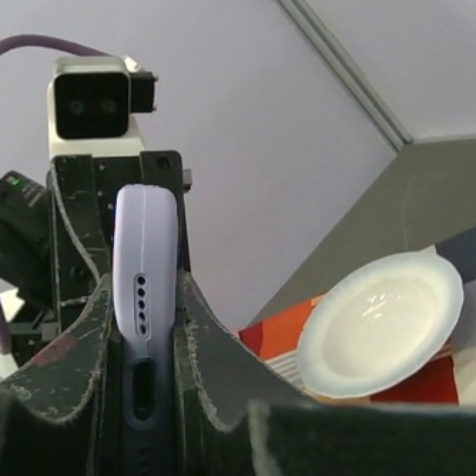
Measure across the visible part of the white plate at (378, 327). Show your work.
True size: about 20.5 cm
Edge pixels: (301, 377), (457, 273)
Apparent size = sqrt((457 - 301)^2 + (377 - 273)^2) = 187 px
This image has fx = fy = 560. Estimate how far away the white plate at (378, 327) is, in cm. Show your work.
Depth = focal length * true size / apparent size = 560 * 20.5 / 187 = 61.4 cm
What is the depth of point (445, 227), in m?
0.73
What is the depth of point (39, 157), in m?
0.83
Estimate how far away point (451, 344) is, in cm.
57.3
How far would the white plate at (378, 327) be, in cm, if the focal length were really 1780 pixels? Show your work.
Depth = focal length * true size / apparent size = 1780 * 20.5 / 187 = 195.1 cm
